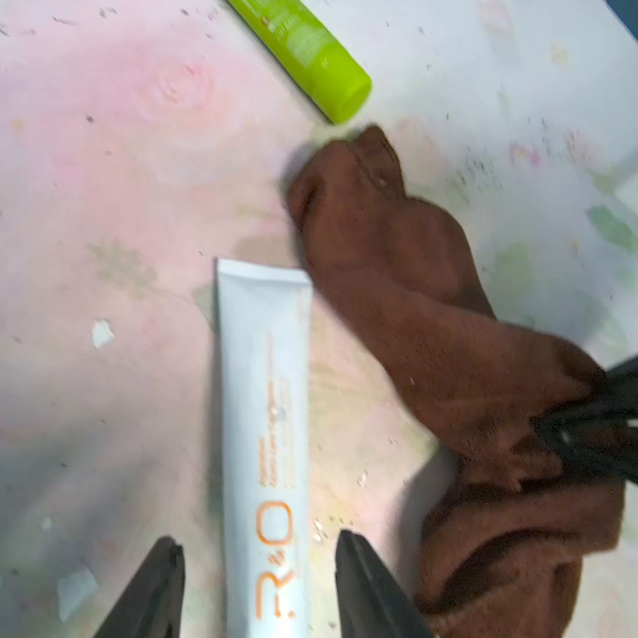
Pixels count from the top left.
**Question:** If the end effector travels 20 centimeters straight along where it's pointed, does it stop short of the brown cloth at column 478, row 373?
A: Yes B: No
**Answer:** B

**Question:** Please report the distance between the fingertips and the white toothpaste tube at column 265, row 298.
A: 6.6 centimeters B: 11.0 centimeters
**Answer:** B

**Question:** Estimate how far the brown cloth at column 478, row 373 sits to the left or right of the gripper tips.
A: right 9.5 centimeters B: left 9.5 centimeters
**Answer:** A

